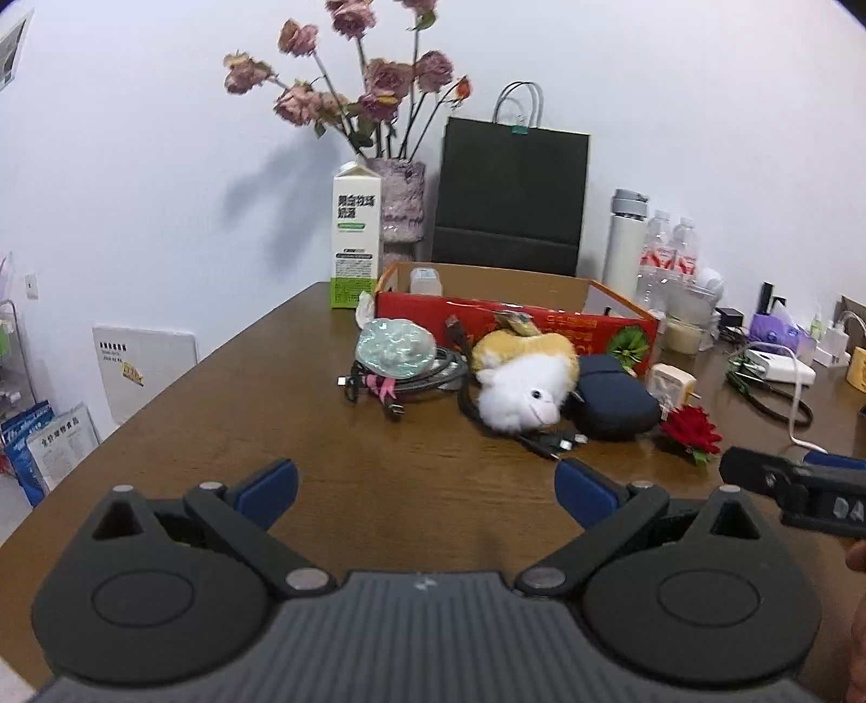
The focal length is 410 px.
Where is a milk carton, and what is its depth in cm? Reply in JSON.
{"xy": [355, 238], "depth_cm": 55.5}
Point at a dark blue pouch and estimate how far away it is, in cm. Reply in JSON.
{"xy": [615, 400], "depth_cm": 30.4}
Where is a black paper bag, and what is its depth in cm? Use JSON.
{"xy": [512, 195], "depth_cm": 62.5}
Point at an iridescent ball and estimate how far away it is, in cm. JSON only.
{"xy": [395, 346], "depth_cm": 31.6}
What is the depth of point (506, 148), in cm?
60.1
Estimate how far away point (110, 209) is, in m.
0.765
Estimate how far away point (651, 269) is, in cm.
70.3
